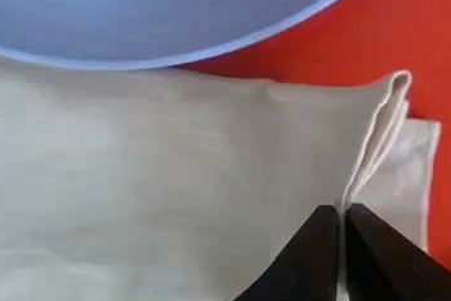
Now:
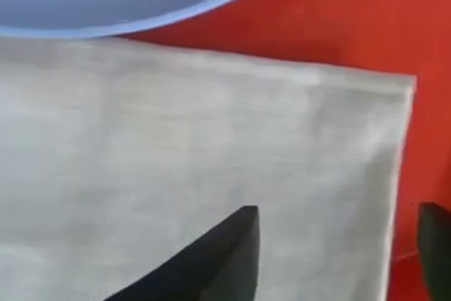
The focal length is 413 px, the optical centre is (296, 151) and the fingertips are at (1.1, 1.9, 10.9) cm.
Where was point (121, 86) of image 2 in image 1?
[183, 114]
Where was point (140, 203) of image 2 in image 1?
[203, 223]
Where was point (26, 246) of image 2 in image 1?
[99, 263]
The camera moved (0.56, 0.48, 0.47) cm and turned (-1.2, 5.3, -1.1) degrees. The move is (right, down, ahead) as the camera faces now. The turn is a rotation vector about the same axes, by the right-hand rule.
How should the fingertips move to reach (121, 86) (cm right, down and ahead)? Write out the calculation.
Match in image 1: (183, 114)
Lens distortion: small
Corrected for the turn = (183, 114) rotated by (1.2, -5.3, 1.1) degrees = (141, 101)
Disparity in x = 141 - 121 = 20 px
Pixels from centre = 141 - 296 = -155 px
Depth = (focal length · move right - pixels from centre · move ahead) / disparity = (413 · 0.56 - (-155) · 0.47) / 20 = (231.28 - (-72.85)) / 20 = 304.13 / 20 = 15.2 cm
Right of the camera = (x - centre x) · depth / focal length = (121 - 296) · 15.2 / 413 = -6.4 cm
Down from the camera = (y - centre y) · depth / focal length = (86 - 151) · 15.2 / 413 = -2.4 cm
From the fingertips = (right, down, depth) - fingertips = (-6.4, -2.4, 15.2) - (1.1, 1.9, 10.9) = (-7.5, -4.3, 4.3) cm
Would closing now pinch that exact spot? no
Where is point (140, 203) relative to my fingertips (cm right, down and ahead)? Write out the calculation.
Match in image 1: (203, 223)
Lens distortion: small
Corrected for the turn = (203, 223) rotated by (1.2, -5.3, 1.1) degrees = (161, 214)
Disparity in x = 161 - 140 = 21 px
Pixels from centre = 161 - 296 = -135 px
Depth = (focal length · move right - pixels from centre · move ahead) / disparity = (413 · 0.56 - (-135) · 0.47) / 21 = (231.28 - (-63.45)) / 21 = 294.73 / 21 = 14.0 cm
Right of the camera = (x - centre x) · depth / focal length = (140 - 296) · 14.0 / 413 = -5.3 cm
Down from the camera = (y - centre y) · depth / focal length = (203 - 151) · 14.0 / 413 = 1.8 cm
From the fingertips = (right, down, depth) - fingertips = (-5.3, 1.8, 14.0) - (1.1, 1.9, 10.9) = (-6.4, -0.1, 3.1) cm
Would closing now pinch that exact spot? no
